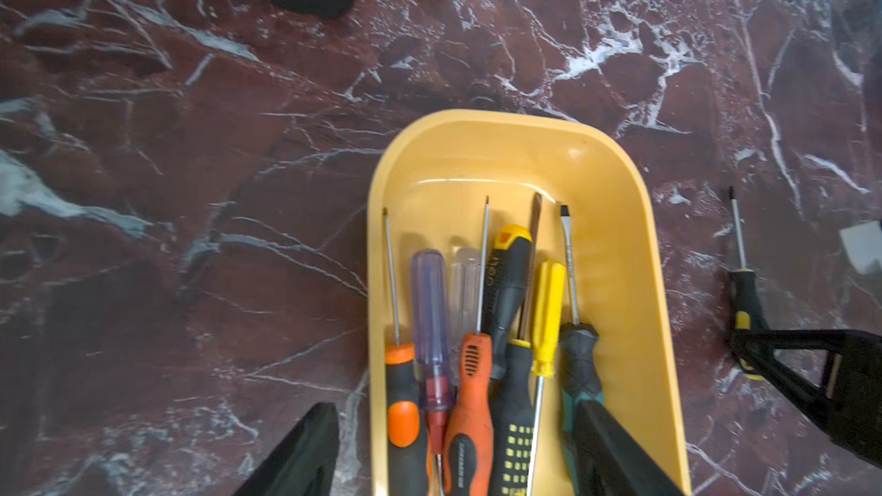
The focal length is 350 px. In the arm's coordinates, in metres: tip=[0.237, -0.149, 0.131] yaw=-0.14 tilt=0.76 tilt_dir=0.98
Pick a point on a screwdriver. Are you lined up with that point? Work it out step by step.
Screwdriver: pixel (408, 463)
Where the gripper would land if it went straight down: (382, 354)
Error right in the picture ≈ 0.013 m
Error up in the picture ≈ -0.049 m
Picture right, in the arm's axes = (cos(yaw), sin(yaw)) = (cos(-0.14), sin(-0.14)) = (0.990, -0.140)
Picture up, in the arm's axes = (-sin(yaw), cos(yaw)) = (0.140, 0.990)
Move = error right × picture right + error up × picture up = 0.013 × (0.990, -0.140) + (-0.049) × (0.140, 0.990) = (0.006, -0.050) m
Target = tip + move = (0.237, -0.149) + (0.006, -0.050) = (0.243, -0.199) m
Length of the move = √(0.006² + (-0.050)²) = 0.050 m
Lined up (within 0.02 m)? 0.050 ≥ 0.02, so no
